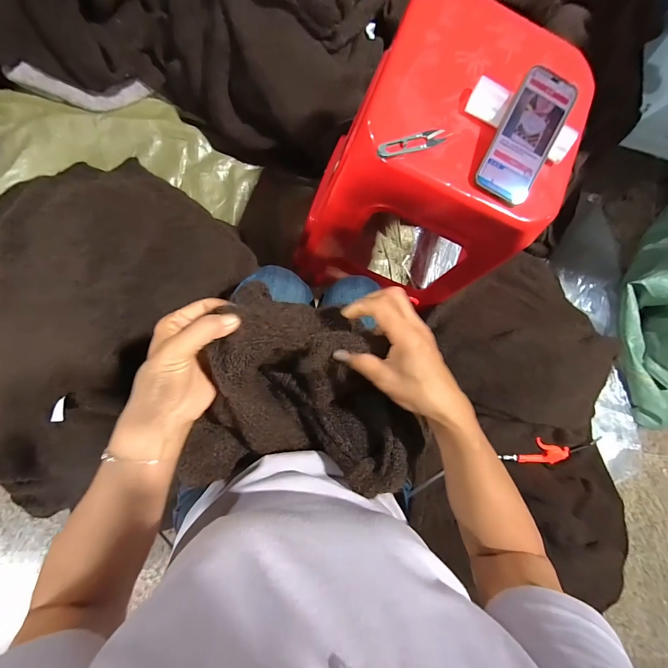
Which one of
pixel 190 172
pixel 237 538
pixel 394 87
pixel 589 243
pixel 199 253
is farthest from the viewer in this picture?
pixel 589 243

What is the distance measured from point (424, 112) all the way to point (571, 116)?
0.799ft

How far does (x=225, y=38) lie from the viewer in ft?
2.206

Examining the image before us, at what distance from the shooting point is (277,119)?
74.4 centimetres

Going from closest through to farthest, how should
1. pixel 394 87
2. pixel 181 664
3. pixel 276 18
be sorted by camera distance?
pixel 181 664 < pixel 394 87 < pixel 276 18

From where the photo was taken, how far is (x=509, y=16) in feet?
1.509

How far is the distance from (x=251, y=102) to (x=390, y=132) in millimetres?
514

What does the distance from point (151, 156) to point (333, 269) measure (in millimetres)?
582

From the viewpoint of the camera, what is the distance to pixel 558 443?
779 millimetres

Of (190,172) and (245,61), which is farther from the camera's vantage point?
(190,172)

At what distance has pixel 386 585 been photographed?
0.217 m

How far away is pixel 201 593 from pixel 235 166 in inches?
37.40

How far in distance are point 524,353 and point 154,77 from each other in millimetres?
1134

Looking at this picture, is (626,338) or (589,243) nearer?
(626,338)

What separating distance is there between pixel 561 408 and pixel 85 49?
1.402 meters

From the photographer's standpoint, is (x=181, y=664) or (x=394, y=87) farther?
(x=394, y=87)

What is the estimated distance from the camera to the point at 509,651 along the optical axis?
0.187 m

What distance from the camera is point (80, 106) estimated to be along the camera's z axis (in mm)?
842

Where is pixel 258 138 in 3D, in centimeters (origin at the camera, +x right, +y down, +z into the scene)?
(-19.4, -50.1, 79.5)

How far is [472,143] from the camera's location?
0.421m

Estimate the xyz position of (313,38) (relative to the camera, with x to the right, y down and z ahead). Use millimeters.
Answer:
(-43, -621, 653)

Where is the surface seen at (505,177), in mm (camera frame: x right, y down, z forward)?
(228, -208, 412)

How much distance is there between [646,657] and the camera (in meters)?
0.981
